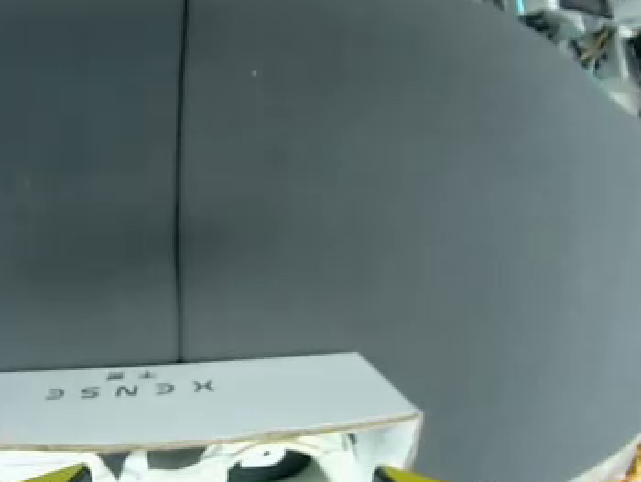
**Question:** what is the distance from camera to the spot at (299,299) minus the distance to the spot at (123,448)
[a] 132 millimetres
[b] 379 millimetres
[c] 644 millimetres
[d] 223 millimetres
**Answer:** a

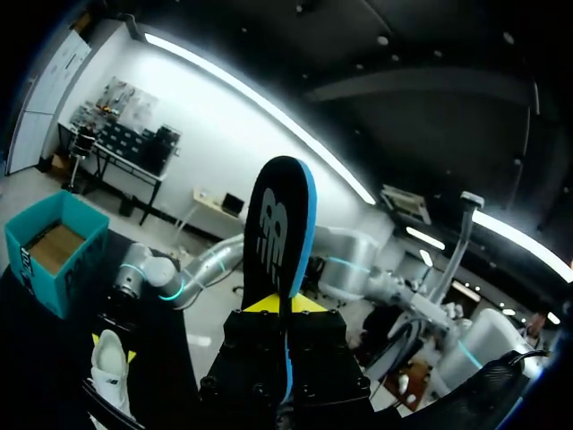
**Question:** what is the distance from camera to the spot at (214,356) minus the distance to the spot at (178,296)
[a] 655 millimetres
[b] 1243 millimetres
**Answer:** a

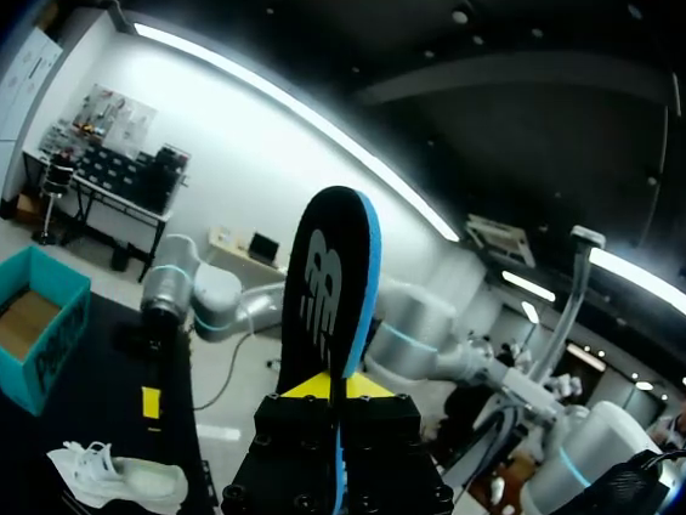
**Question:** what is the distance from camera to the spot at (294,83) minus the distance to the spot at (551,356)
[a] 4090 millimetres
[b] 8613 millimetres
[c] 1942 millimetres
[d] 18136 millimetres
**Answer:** c

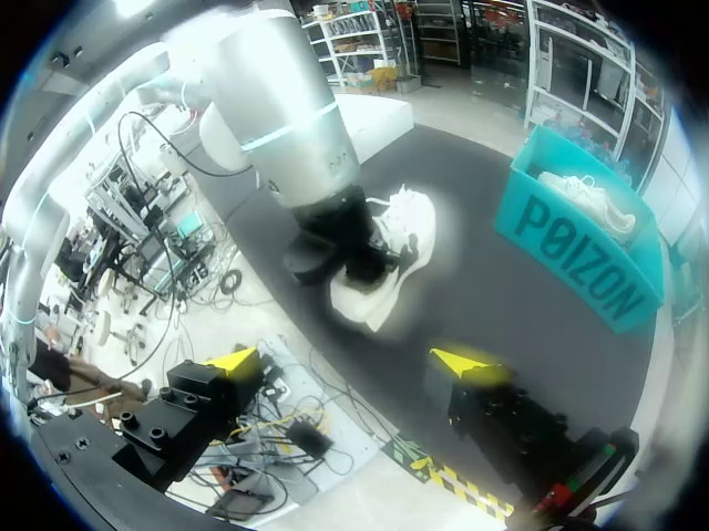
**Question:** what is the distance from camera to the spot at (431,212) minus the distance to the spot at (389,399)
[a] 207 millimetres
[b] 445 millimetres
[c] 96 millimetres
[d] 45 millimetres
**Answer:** c

